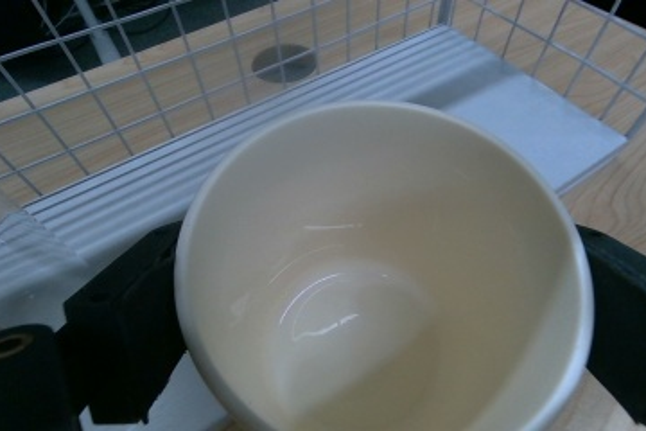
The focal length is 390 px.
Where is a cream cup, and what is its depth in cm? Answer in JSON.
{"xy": [381, 270], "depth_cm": 12.3}
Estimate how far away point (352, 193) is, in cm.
10.8
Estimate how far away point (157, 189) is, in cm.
20.6
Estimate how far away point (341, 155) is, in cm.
9.9
